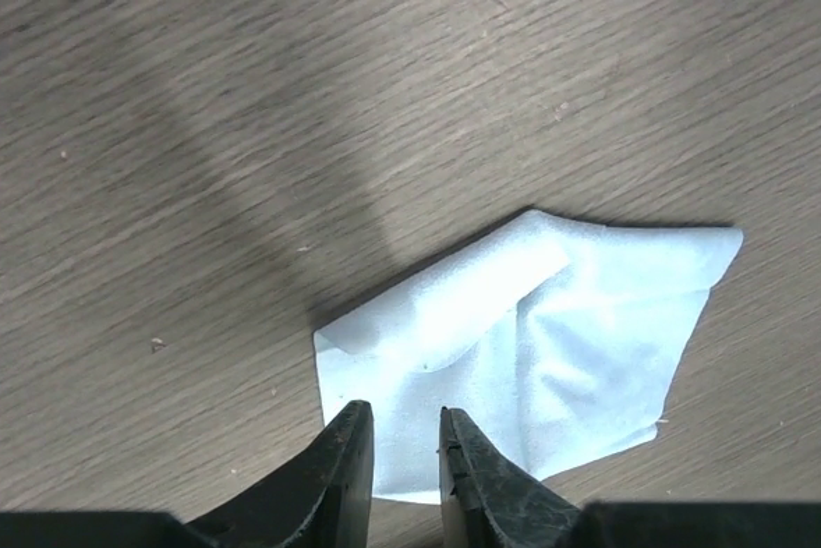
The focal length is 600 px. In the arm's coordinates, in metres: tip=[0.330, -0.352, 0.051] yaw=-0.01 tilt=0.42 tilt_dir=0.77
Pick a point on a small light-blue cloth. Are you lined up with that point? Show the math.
Small light-blue cloth: at (534, 331)
Where the gripper would land: (376, 353)
Gap right in the image ≈ 0.049 m
Gap up in the image ≈ -0.002 m
Image right, in the arm's axes = (cos(yaw), sin(yaw)) = (cos(-0.01), sin(-0.01)) = (1.000, -0.010)
Image up, in the arm's axes = (-sin(yaw), cos(yaw)) = (0.010, 1.000)
Move = gap right × image right + gap up × image up = 0.049 × (1.000, -0.010) + (-0.002) × (0.010, 1.000) = (0.049, -0.002) m
New position = tip + move = (0.330, -0.352) + (0.049, -0.002) = (0.379, -0.354) m
Distance to move = √(0.049² + (-0.002)²) = 0.049 m
Lined up (within 0.02 m)? 0.049 ≥ 0.02, so no
